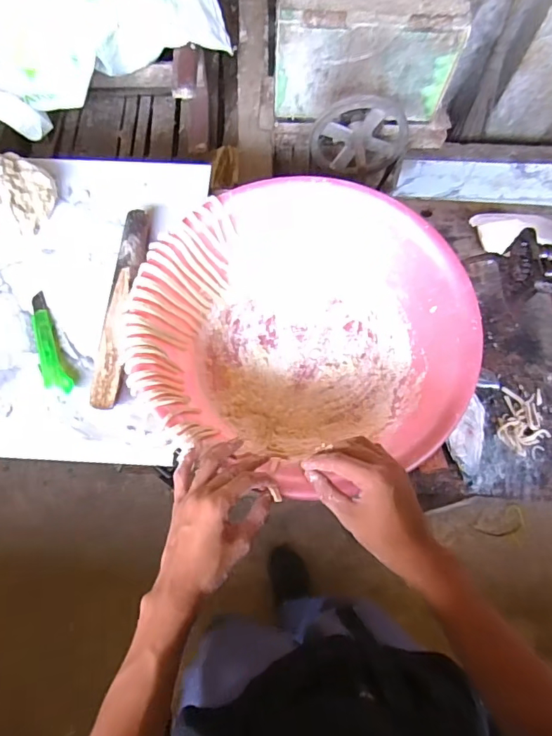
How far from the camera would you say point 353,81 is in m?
1.010

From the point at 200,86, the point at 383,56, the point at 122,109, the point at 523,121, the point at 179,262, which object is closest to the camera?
the point at 179,262

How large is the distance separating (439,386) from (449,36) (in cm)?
73.4

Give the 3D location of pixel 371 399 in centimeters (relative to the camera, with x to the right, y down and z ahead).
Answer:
(13.2, 4.3, 67.1)

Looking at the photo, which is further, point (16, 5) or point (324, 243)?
point (16, 5)

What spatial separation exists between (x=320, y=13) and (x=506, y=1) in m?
1.115

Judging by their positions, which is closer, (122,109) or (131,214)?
(131,214)

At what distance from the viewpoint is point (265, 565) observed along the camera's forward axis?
135.9 centimetres

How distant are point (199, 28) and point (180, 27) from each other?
0.166ft

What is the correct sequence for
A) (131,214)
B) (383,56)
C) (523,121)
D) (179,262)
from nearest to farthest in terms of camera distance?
(179,262) → (131,214) → (383,56) → (523,121)

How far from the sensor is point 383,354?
694mm

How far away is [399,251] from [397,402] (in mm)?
210

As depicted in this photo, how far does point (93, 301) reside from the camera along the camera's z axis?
0.723 m

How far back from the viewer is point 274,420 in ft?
2.171

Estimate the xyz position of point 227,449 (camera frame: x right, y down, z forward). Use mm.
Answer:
(-51, 87, 516)

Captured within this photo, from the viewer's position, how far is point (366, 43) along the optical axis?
930 mm

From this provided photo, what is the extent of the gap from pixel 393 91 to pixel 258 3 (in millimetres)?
537

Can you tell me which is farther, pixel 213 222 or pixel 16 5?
pixel 16 5

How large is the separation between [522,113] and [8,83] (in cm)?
173.6

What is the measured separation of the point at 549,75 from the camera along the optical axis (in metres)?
1.710

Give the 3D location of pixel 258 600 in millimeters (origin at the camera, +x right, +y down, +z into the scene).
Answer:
(-49, 632, 1327)

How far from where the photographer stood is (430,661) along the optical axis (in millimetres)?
508

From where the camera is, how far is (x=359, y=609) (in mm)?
734
